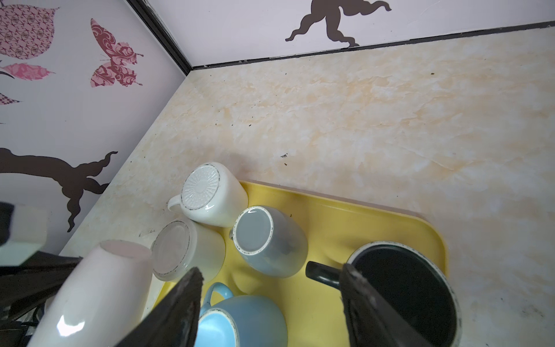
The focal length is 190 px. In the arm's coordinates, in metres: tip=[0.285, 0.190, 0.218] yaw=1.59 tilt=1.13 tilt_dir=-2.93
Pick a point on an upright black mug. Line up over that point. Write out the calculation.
Upright black mug: pixel (405, 285)
Where the gripper would land: (331, 303)
Gap right in the image ~ 0.073 m
Gap up in the image ~ 0.007 m
Image right, in the arm's axes = (cos(yaw), sin(yaw)) = (cos(1.59), sin(1.59)) = (-0.019, 1.000)
Image up, in the arm's axes = (-sin(yaw), cos(yaw)) = (-1.000, -0.019)
Move = gap right * image right + gap up * image up = 0.073 * (-0.019, 1.000) + 0.007 * (-1.000, -0.019) = (-0.008, 0.073) m
New position = tip + move = (0.285, 0.190) + (-0.008, 0.073) = (0.277, 0.263) m
Length of the move = sqrt((-0.008)**2 + 0.073**2) = 0.073 m
Lined up before moving (within 0.02 m)? 0.073 >= 0.02, so no
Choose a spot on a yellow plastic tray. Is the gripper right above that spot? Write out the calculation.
Yellow plastic tray: pixel (345, 216)
Where the gripper would land: (331, 303)
Gap right in the image ~ 0.039 m
Gap up in the image ~ 0.101 m
Image right, in the arm's axes = (cos(yaw), sin(yaw)) = (cos(1.59), sin(1.59)) = (-0.019, 1.000)
Image up, in the arm's axes = (-sin(yaw), cos(yaw)) = (-1.000, -0.019)
Move = gap right * image right + gap up * image up = 0.039 * (-0.019, 1.000) + 0.101 * (-1.000, -0.019) = (-0.102, 0.037) m
New position = tip + move = (0.285, 0.190) + (-0.102, 0.037) = (0.183, 0.227) m
Length of the move = sqrt((-0.102)**2 + 0.037**2) = 0.109 m
Lined up (within 0.02 m)? 0.109 >= 0.02, so no
